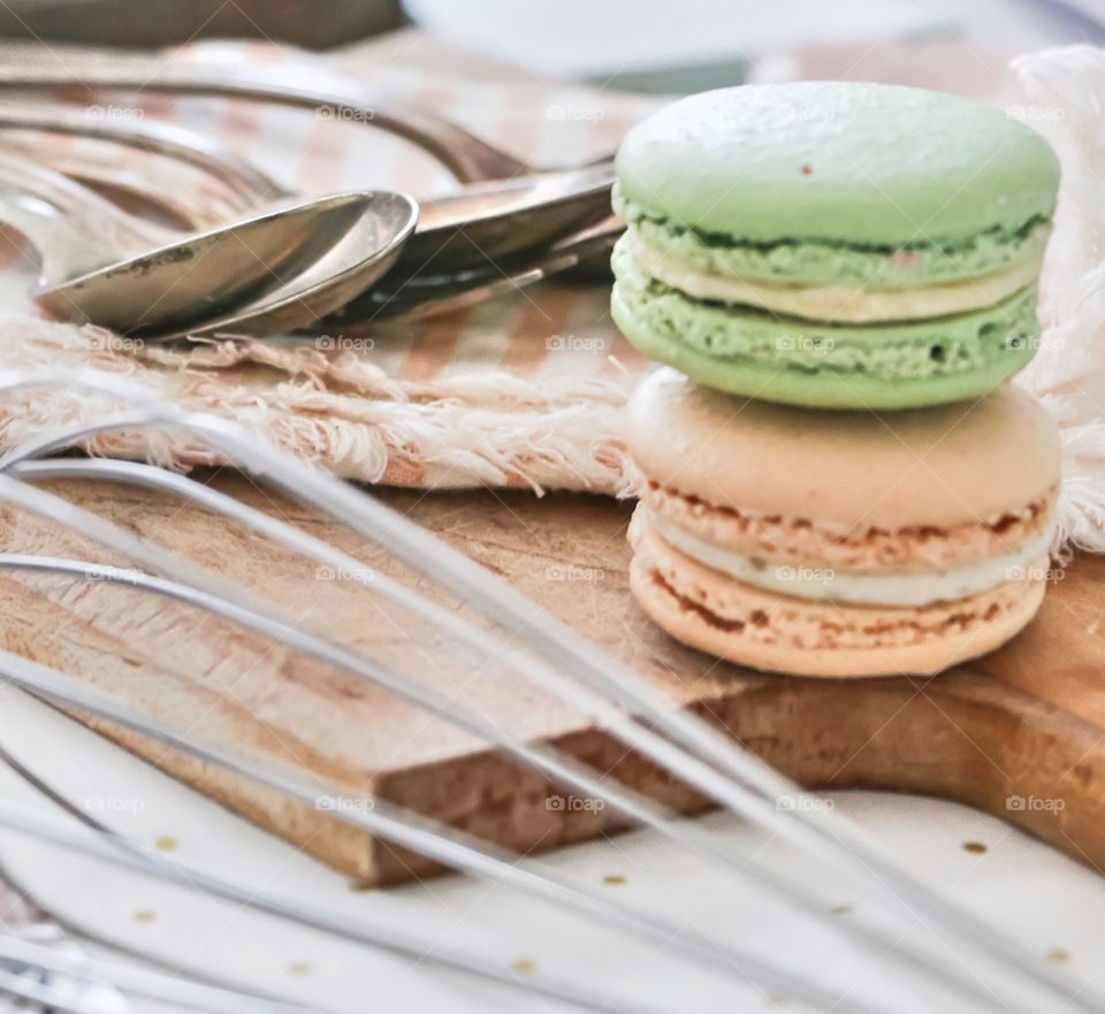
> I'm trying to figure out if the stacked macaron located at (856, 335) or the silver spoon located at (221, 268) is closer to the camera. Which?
The stacked macaron
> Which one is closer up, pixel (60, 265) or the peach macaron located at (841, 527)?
The peach macaron located at (841, 527)
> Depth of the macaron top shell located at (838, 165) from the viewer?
21.6 cm
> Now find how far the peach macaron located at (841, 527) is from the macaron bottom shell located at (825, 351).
1.9 cm
